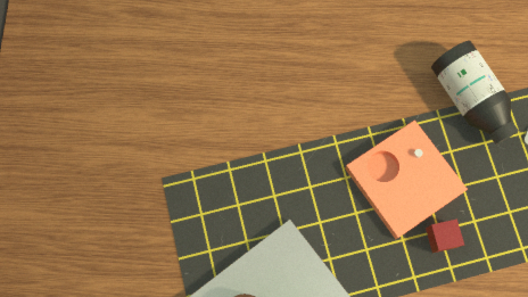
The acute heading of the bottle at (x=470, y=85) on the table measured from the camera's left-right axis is 62°.
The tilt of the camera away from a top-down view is 16°.
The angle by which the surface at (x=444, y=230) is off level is 0°.
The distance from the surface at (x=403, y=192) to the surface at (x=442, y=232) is 6 centimetres.
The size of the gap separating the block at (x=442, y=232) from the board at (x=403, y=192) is 1 centimetre.
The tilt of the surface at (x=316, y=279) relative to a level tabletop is 0°.
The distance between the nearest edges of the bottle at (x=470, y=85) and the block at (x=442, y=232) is 10 centimetres.
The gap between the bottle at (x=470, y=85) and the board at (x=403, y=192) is 5 centimetres.
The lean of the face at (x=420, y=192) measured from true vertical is 90°.
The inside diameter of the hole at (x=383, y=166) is 4 centimetres.
